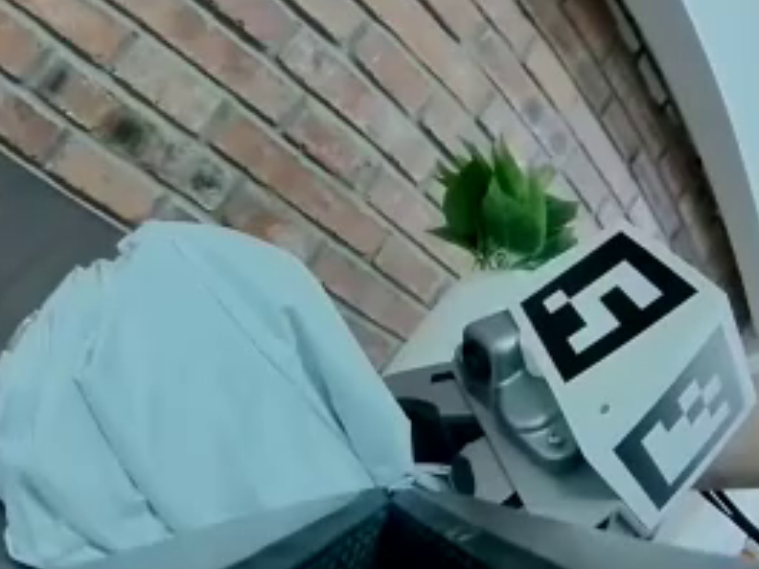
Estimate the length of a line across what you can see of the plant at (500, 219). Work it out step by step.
Physical size ~ 9.6 cm
Endpoints: (475, 264), (529, 169)
Size in the image = sqrt((529 - 475)**2 + (264 - 169)**2) = 109 px
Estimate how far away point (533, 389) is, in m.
0.15
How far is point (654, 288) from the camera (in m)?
0.12
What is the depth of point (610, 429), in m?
0.11
